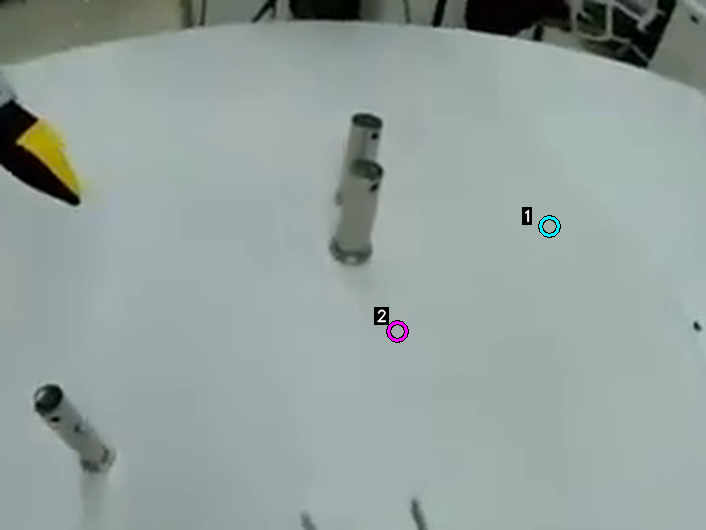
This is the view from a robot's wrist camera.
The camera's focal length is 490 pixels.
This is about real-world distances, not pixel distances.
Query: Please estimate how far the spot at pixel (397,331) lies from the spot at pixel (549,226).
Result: 6.6 in
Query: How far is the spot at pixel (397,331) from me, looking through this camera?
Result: 10.5 in
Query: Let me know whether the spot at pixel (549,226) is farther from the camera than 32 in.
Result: No
